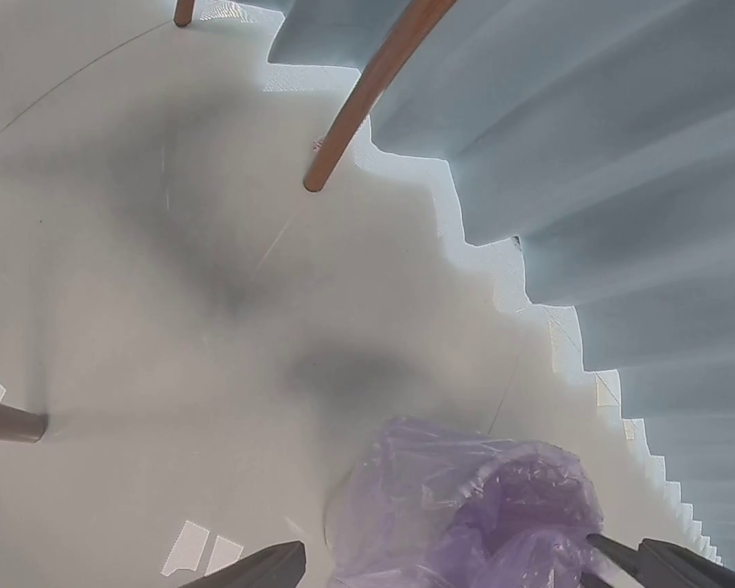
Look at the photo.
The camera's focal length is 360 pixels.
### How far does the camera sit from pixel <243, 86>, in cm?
48.9cm

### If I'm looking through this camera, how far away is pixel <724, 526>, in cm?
66.3cm

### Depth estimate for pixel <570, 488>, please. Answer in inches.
10.2in

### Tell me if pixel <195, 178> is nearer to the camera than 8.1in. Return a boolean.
false

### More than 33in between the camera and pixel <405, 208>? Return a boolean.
false

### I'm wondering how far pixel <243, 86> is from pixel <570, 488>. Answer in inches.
25.2in

